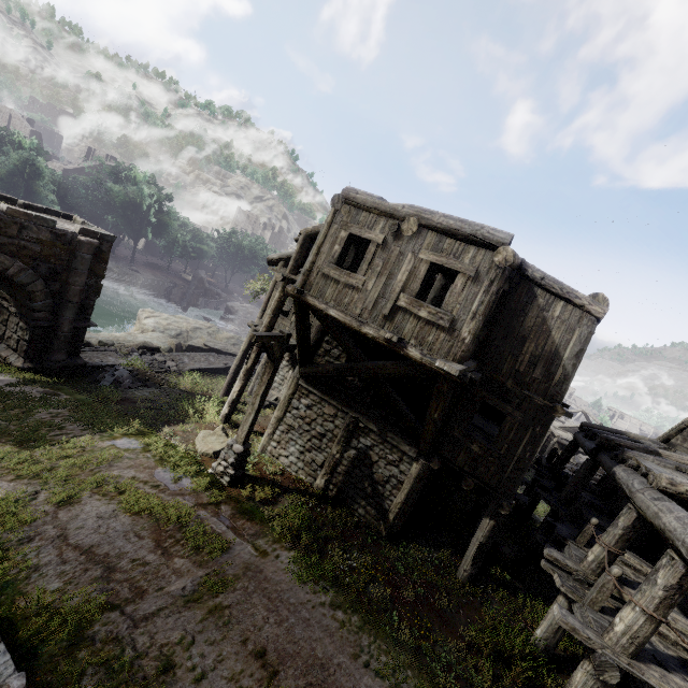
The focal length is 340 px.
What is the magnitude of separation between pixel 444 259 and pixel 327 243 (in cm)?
320

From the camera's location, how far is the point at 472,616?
8469 millimetres

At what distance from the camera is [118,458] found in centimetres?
910

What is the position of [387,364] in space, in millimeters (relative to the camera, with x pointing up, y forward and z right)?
(-540, 8867, 1122)

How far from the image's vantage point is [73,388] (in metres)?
13.2

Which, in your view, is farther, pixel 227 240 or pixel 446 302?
pixel 227 240

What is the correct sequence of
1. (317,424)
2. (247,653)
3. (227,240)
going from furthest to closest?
1. (227,240)
2. (317,424)
3. (247,653)

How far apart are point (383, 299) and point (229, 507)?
21.5ft

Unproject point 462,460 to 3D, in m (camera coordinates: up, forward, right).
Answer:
(-3.25, 9.59, 3.31)

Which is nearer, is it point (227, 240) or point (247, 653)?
point (247, 653)

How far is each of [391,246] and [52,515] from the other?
9.17m

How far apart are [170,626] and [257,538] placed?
8.60ft

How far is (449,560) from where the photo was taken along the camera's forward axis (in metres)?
10.2

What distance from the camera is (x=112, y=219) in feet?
151

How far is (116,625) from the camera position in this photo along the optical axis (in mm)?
5371

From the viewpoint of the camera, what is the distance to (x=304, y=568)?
7738 millimetres

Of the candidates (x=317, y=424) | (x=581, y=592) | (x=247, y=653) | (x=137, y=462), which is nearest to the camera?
(x=247, y=653)

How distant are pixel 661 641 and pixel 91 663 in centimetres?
971

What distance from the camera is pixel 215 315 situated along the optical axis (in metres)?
49.0

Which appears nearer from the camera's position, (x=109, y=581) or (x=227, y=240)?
(x=109, y=581)

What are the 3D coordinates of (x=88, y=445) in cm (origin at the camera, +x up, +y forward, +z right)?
(-273, 925, -687)

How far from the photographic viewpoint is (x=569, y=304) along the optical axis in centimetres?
873

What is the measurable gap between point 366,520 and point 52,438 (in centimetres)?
900
